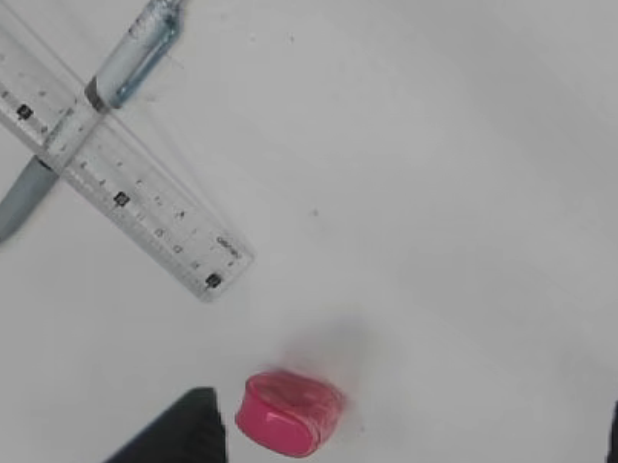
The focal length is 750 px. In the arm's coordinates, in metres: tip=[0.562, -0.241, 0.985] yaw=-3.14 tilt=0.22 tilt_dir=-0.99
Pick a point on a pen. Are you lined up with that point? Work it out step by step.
Pen: at (157, 28)
Spot straight below the gripper: (460, 196)
Offset right in the image ≈ -0.121 m
Offset up in the image ≈ 0.066 m
Image right, in the arm's axes = (cos(yaw), sin(yaw)) = (cos(-3.14), sin(-3.14)) = (-1.000, -0.002)
Image up, in the arm's axes = (-sin(yaw), cos(yaw)) = (0.002, -1.000)
Move = offset right × image right + offset up × image up = -0.121 × (-1.000, -0.002) + 0.066 × (0.002, -1.000) = (0.121, -0.066) m
Target = tip + move = (0.562, -0.241) + (0.121, -0.066) = (0.683, -0.307) m
Distance to move = √(0.121² + (-0.066)²) = 0.138 m
Lined up (within 0.02 m)? 0.138 ≥ 0.02, so no
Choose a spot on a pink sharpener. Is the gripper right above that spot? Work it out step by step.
Pink sharpener: at (289, 411)
Spot straight below the gripper: (460, 196)
Offset right in the image ≈ -0.064 m
Offset up in the image ≈ -0.080 m
Image right, in the arm's axes = (cos(yaw), sin(yaw)) = (cos(-3.14), sin(-3.14)) = (-1.000, -0.002)
Image up, in the arm's axes = (-sin(yaw), cos(yaw)) = (0.002, -1.000)
Move = offset right × image right + offset up × image up = -0.064 × (-1.000, -0.002) + (-0.080) × (0.002, -1.000) = (0.064, 0.080) m
Target = tip + move = (0.562, -0.241) + (0.064, 0.080) = (0.626, -0.161) m
Distance to move = √(0.064² + 0.080²) = 0.102 m
Lined up (within 0.02 m)? 0.102 ≥ 0.02, so no
